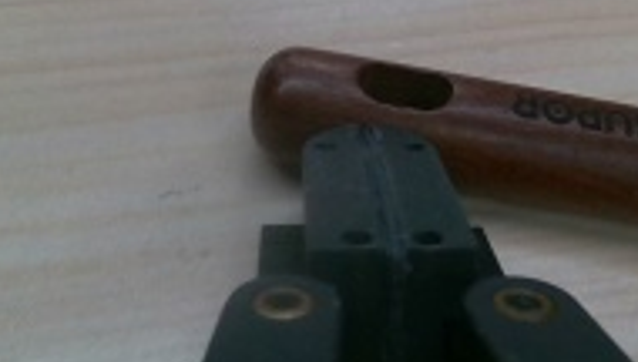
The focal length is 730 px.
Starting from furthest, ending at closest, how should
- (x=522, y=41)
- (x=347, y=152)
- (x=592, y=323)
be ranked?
(x=522, y=41), (x=347, y=152), (x=592, y=323)

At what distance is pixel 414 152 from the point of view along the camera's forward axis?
0.293ft

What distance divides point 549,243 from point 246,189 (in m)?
0.049

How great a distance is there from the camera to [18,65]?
0.123 metres

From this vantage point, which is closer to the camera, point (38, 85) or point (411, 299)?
point (411, 299)

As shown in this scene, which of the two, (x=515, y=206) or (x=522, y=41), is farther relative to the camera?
(x=522, y=41)

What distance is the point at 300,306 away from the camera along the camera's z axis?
6.8 cm

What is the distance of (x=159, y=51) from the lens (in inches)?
5.01

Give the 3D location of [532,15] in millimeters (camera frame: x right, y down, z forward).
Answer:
(41, -32, 140)

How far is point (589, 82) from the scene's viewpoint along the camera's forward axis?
0.439 ft

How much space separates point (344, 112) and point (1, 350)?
5.8 centimetres

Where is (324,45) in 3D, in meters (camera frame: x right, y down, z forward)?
(0.001, -0.025, 0.132)

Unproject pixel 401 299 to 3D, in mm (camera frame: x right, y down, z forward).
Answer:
(8, 12, 74)

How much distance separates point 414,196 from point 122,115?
2.37 inches

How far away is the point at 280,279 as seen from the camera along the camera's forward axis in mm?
72

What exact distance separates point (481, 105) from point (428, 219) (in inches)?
0.99

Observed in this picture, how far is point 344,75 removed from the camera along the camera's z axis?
95 millimetres

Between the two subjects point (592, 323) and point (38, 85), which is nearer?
point (592, 323)

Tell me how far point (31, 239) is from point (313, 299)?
0.192 feet

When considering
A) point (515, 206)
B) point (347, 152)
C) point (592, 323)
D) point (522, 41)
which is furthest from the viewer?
point (522, 41)

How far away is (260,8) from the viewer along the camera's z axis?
134 mm

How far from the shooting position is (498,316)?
68 mm
